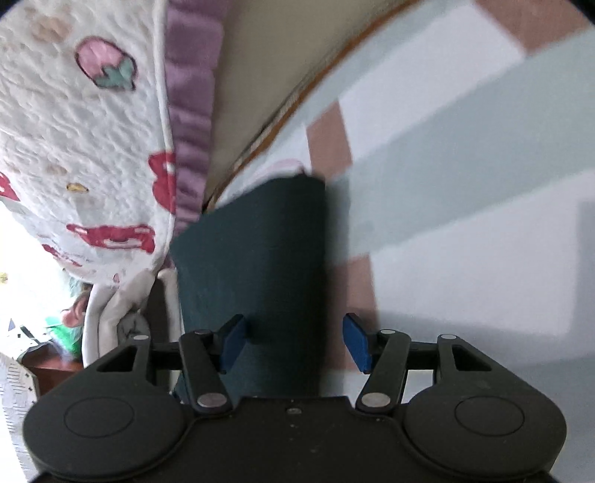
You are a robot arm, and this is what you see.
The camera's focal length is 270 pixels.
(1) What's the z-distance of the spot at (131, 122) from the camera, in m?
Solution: Approximately 0.247 m
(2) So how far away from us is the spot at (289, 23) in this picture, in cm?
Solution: Approximately 16.6 cm
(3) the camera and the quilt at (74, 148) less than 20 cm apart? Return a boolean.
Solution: False
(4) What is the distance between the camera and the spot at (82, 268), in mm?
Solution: Approximately 863 mm
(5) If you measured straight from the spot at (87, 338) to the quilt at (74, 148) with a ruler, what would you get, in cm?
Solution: Approximately 40.7 cm
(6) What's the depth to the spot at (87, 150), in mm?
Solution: Approximately 275 mm
